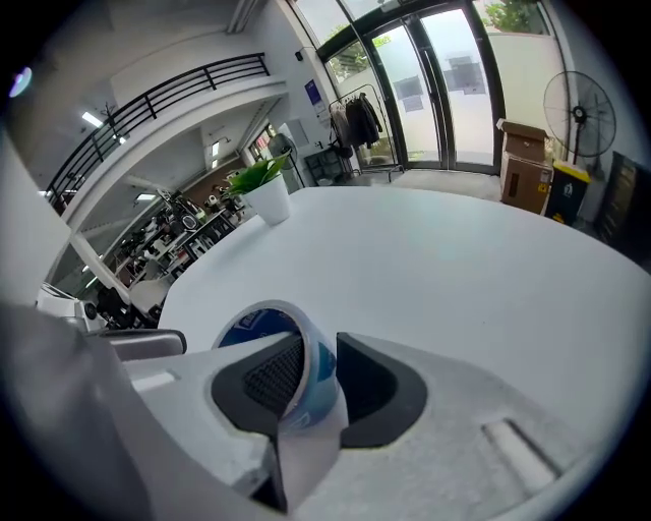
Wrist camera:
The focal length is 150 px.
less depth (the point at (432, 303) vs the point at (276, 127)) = The point at (432, 303).
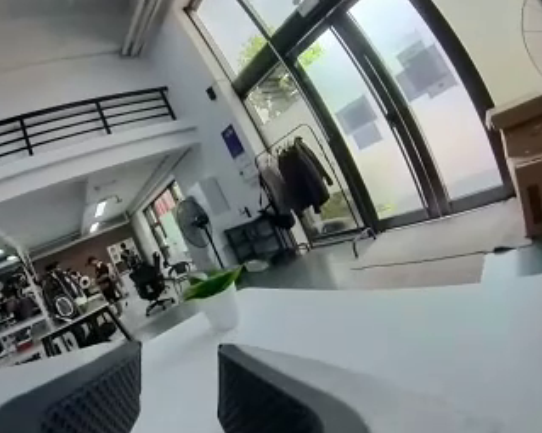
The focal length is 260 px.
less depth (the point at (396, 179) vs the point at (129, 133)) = The point at (396, 179).
